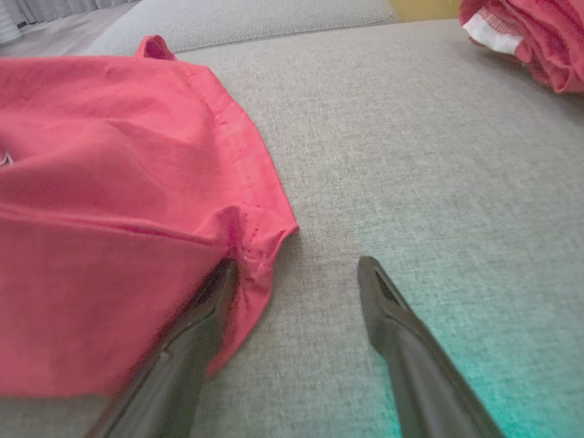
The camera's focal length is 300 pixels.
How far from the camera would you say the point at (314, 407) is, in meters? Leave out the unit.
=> 0.076
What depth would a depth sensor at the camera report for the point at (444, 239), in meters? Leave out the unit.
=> 0.106
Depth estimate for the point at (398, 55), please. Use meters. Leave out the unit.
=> 0.222
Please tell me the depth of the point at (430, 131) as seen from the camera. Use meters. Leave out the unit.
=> 0.149
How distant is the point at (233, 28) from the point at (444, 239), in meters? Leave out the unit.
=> 0.483
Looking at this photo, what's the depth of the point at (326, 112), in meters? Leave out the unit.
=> 0.168
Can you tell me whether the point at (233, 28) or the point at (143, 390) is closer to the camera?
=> point at (143, 390)
